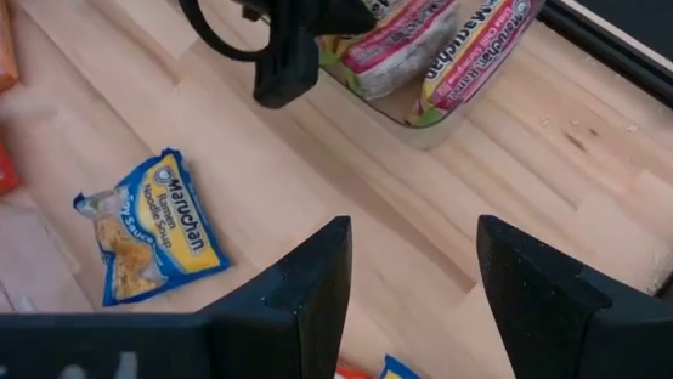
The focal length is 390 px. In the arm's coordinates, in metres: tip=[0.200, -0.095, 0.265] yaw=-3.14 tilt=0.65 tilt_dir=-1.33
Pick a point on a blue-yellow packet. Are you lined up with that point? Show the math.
Blue-yellow packet: at (159, 249)
Where the gripper would land if it went straight down: (443, 261)
Gap right in the image ≈ -0.266 m
Gap up in the image ≈ 0.008 m
Image right, in the arm's axes = (cos(yaw), sin(yaw)) = (cos(-3.14), sin(-3.14)) = (-1.000, -0.002)
Image up, in the arm's axes = (-sin(yaw), cos(yaw)) = (0.002, -1.000)
Move = gap right × image right + gap up × image up = -0.266 × (-1.000, -0.002) + 0.008 × (0.002, -1.000) = (0.266, -0.007) m
Target = tip + move = (0.200, -0.095) + (0.266, -0.007) = (0.466, -0.102) m
Length of the move = √(0.266² + (-0.007)²) = 0.266 m
Lined up (within 0.02 m)? 0.266 ≥ 0.02, so no
